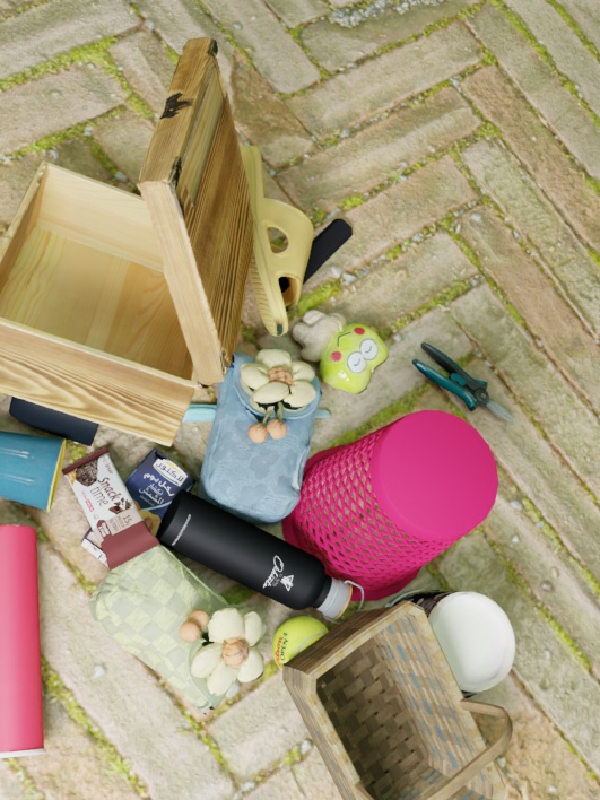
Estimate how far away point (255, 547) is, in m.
1.06
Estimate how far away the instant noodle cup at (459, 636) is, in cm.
112.4
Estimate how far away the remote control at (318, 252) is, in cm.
128.8
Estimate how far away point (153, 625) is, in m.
0.99
